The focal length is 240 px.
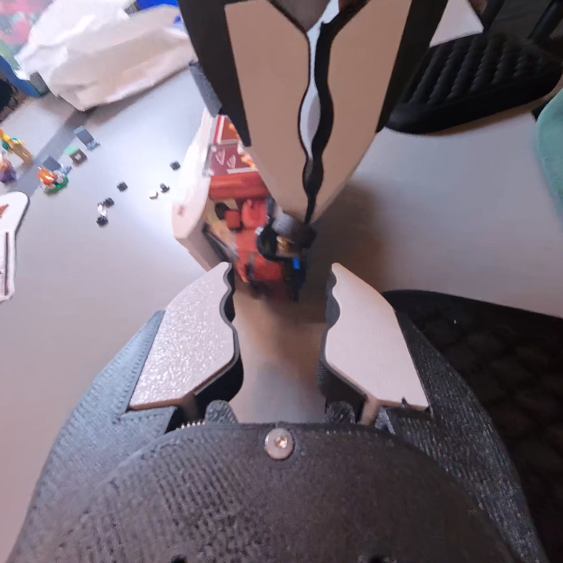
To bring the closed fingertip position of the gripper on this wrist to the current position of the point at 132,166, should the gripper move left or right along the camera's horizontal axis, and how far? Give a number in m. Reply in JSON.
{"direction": "left", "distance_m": 0.186}

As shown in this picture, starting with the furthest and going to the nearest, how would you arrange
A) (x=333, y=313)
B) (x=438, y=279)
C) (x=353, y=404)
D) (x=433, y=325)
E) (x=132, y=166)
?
(x=132, y=166)
(x=438, y=279)
(x=433, y=325)
(x=333, y=313)
(x=353, y=404)

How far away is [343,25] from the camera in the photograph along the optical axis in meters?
0.082

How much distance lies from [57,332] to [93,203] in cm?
15.4

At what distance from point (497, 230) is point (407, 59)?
0.156 m

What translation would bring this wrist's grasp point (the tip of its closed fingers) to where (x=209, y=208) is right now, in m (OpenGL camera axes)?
(-0.046, 0.039, -0.009)

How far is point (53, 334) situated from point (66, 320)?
0.046ft

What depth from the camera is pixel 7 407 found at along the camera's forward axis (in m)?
0.177

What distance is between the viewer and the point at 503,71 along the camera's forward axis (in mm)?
233

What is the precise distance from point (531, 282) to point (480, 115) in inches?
7.25

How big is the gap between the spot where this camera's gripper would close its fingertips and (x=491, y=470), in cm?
11.5

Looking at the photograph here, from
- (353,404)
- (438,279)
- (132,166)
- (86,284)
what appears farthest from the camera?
(132,166)

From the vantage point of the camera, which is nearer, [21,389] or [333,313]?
[333,313]

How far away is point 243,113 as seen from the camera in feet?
0.309

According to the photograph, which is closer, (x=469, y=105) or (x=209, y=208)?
(x=209, y=208)

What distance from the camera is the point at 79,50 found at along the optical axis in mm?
339

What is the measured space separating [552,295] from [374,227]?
0.121 m

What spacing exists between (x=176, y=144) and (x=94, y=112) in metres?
0.205

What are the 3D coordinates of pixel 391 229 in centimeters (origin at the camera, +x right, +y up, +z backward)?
(9.2, 4.3, -19.6)

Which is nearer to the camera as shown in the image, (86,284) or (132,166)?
(86,284)

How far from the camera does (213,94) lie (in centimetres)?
9.9

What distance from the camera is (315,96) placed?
298mm

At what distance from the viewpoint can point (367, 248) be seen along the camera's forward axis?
19.2 cm

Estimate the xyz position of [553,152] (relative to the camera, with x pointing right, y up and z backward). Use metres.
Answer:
(0.213, 0.101, -0.185)

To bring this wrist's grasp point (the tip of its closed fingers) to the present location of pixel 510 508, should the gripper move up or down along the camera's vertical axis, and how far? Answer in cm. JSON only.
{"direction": "down", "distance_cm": 5.2}

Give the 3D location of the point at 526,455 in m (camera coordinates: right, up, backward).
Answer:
(0.113, -0.080, -0.109)

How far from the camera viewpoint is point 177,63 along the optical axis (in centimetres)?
39.1
